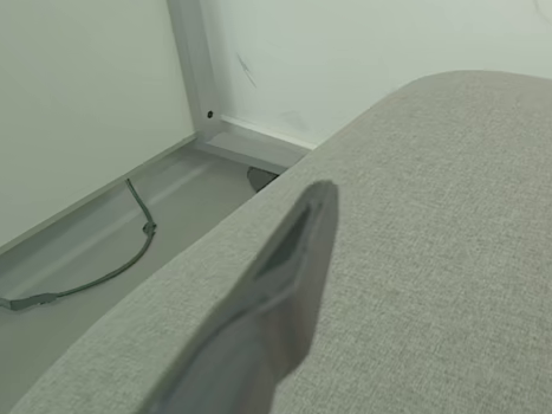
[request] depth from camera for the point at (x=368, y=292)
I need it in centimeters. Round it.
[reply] The point at (x=368, y=292) sits about 29 centimeters away.
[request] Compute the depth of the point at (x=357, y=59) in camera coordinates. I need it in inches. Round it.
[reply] Depth: 30 inches.
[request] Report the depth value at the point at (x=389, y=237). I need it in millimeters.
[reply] That's 314 millimeters.
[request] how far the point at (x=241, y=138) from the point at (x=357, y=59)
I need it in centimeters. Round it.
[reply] roughly 25 centimeters
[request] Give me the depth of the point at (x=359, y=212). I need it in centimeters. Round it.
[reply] It's 34 centimeters away.
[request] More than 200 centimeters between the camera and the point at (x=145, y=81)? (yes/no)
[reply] No.
